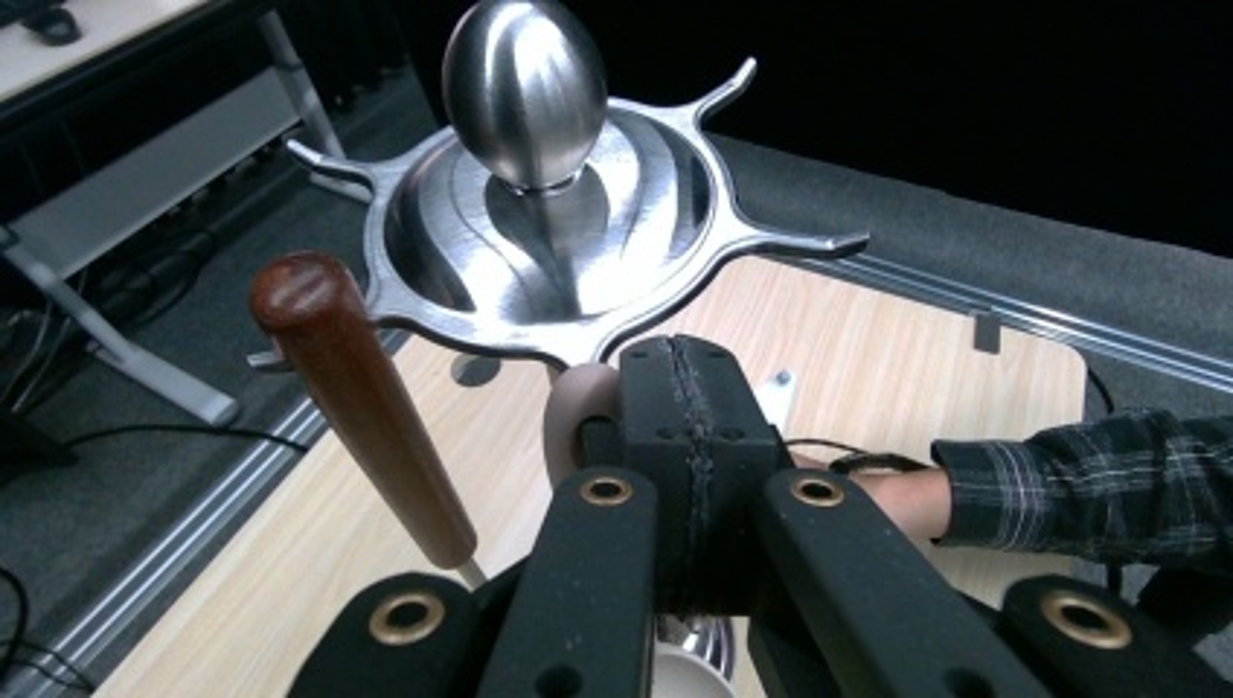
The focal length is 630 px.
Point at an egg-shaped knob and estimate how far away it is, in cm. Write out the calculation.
Pixel: (524, 79)
Edge pixels: (443, 94), (606, 94)
Size in the image = 606 − 443 = 163 px
Actual size ≈ 3.2 cm
Depth = focal length × actual size / size in the image = 630 × 3.2 / 163 = 12.4 cm
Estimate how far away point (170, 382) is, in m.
1.487
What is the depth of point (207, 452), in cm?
140.0
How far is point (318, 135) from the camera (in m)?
1.806
